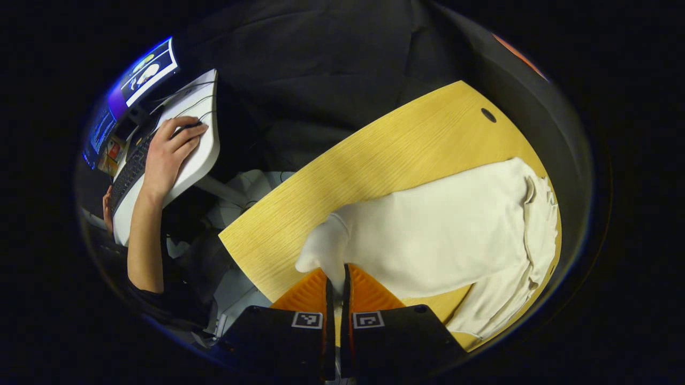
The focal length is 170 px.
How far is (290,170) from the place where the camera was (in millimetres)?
1078

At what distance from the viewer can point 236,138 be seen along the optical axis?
0.742m

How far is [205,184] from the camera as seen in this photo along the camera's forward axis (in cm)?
54.7

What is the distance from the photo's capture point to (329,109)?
687 millimetres

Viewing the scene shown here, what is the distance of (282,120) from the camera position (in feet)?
2.451

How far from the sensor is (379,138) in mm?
233

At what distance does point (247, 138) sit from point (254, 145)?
0.255 feet

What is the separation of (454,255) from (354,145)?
221 millimetres

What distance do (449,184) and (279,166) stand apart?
101.8cm

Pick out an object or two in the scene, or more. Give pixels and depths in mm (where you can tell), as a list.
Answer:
- white side desk (198, 155): 197 mm
- lit screen (144, 72)

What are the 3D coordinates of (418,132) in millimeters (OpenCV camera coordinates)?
(128, -121, 244)

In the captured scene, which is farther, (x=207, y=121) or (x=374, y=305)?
(x=207, y=121)

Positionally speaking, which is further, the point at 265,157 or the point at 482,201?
the point at 265,157

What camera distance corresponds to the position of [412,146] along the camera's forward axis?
9.21 inches

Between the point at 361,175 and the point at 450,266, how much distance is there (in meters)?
0.185

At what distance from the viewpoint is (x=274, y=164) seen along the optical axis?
1024mm

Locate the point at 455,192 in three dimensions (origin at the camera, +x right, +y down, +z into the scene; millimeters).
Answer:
(164, -7, 207)

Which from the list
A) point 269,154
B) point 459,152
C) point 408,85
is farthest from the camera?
point 269,154
